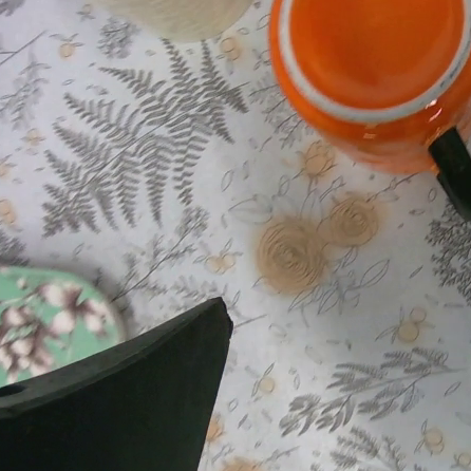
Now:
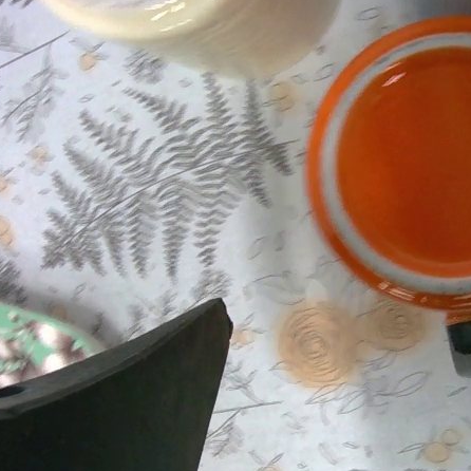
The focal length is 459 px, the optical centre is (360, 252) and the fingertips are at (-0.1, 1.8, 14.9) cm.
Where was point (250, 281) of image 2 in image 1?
[225, 210]
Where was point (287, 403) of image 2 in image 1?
[272, 315]
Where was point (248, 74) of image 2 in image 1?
[201, 35]
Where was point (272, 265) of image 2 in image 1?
[242, 192]
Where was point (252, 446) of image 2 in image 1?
[246, 362]
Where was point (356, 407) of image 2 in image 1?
[332, 305]
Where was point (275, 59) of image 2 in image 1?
[219, 12]
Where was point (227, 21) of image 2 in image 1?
out of view
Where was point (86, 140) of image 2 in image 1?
[71, 117]
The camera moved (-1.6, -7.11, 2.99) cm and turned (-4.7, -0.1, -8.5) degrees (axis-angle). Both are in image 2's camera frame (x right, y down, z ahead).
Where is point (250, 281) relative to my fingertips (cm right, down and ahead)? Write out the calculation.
In image 1: (225, 210)
Lens distortion: small
Without the rotation = (225, 210) rotated by (4.7, 0.1, 8.5) degrees = (235, 152)
Disparity in y = 152 − 281 = -129 px
Pixels from centre = 152 − 252 = -100 px
Depth = (focal length × move down − pixels from centre × move ahead) / disparity = (459 × (-7.11) − (-100) × 2.99) / (-129) = (-3263.49 − (-299)) / (-129) = -2964.49 / (-129) = 23.0 cm
Right of the camera = (x − centre x) × depth / focal length = (250 − 360) × 23.0 / 459 = -5.5 cm
Down from the camera = (y − centre y) × depth / focal length = (281 − 252) × 23.0 / 459 = 1.5 cm
Offset = (right, down, depth) − fingertips = (-5.5, 1.5, 23.0) − (-0.1, 1.8, 14.9) = (-5.4, -0.3, 8.1) cm
Would the fingertips close on that exact spot? no
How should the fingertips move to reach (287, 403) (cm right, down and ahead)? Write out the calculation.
In image 1: (272, 315)
Lens distortion: small
Without the rotation = (272, 315) rotated by (4.7, 0.1, 8.5) degrees = (268, 264)
Disparity in y = 264 − 403 = -139 px
Pixels from centre = 264 − 252 = 12 px
Depth = (focal length × move down − pixels from centre × move ahead) / disparity = (459 × (-7.11) − 12 × 2.99) / (-139) = (-3263.49 − 35.88) / (-139) = -3299.37 / (-139) = 23.7 cm
Right of the camera = (x − centre x) × depth / focal length = (287 − 360) × 23.7 / 459 = -3.8 cm
Down from the camera = (y − centre y) × depth / focal length = (403 − 252) × 23.7 / 459 = 7.8 cm
Offset = (right, down, depth) − fingertips = (-3.8, 7.8, 23.7) − (-0.1, 1.8, 14.9) = (-3.7, 6.0, 8.8) cm
Would the fingertips close on that exact spot? no
